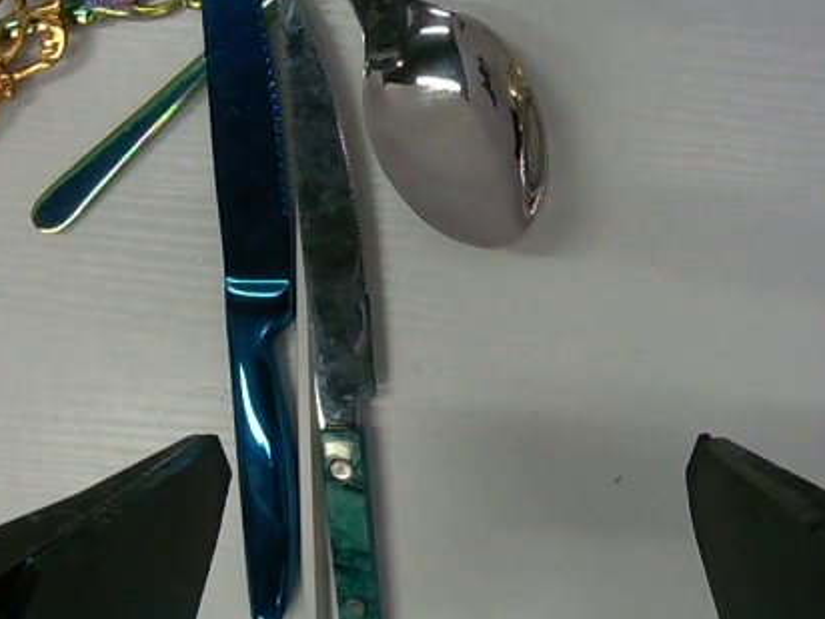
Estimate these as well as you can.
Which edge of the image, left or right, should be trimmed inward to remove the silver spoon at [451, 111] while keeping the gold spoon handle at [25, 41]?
right
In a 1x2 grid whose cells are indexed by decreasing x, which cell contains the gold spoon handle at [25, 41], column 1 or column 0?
column 1
